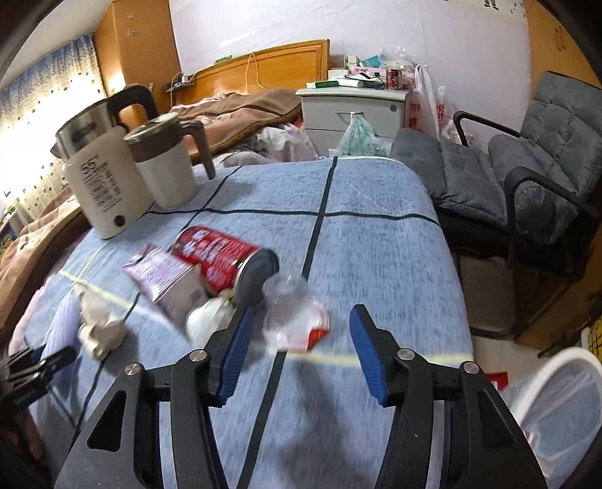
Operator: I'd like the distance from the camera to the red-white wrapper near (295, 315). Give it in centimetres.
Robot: roughly 16.7 cm
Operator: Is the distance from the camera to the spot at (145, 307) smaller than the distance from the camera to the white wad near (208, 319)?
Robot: no
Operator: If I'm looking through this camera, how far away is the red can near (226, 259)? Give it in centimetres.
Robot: roughly 15.4 cm
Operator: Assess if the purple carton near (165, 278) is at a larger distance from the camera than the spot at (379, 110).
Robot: no
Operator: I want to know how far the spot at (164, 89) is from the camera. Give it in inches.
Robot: roughly 53.8 in
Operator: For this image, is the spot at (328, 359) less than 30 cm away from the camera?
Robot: yes
